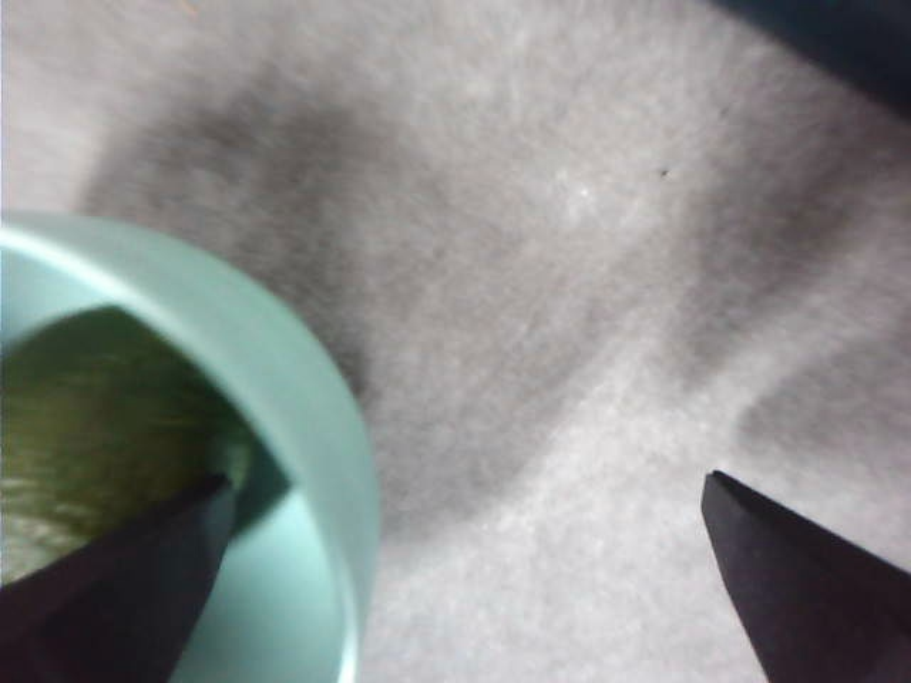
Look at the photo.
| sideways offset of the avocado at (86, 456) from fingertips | Left: 2.6 inches. |
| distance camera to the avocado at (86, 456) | 4.3 inches. |
